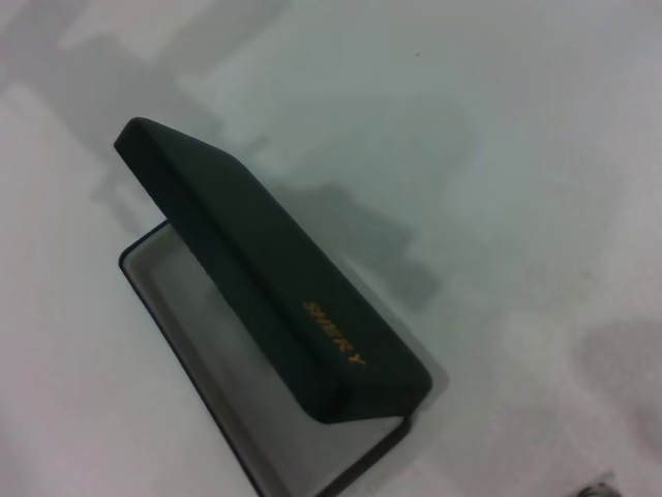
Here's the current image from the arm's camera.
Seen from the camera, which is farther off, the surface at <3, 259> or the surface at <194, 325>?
surface at <3, 259>

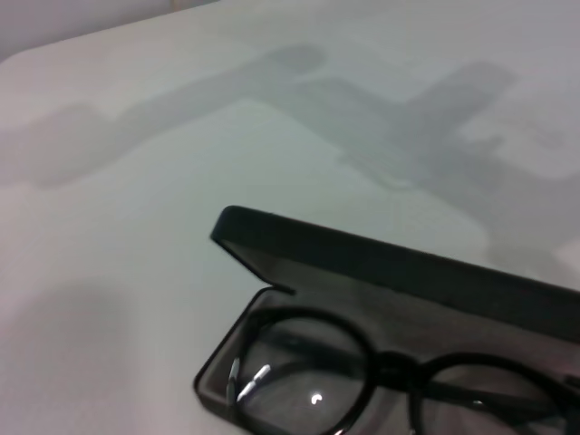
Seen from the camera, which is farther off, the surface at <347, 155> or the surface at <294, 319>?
surface at <347, 155>

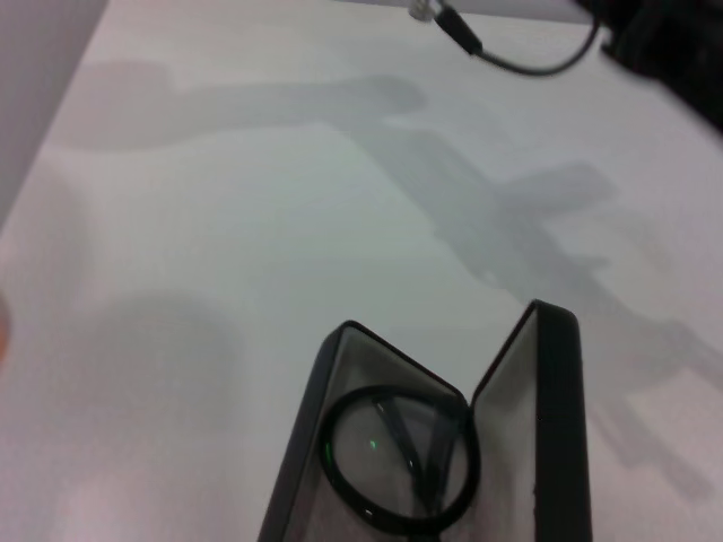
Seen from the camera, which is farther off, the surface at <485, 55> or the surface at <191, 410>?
surface at <485, 55>

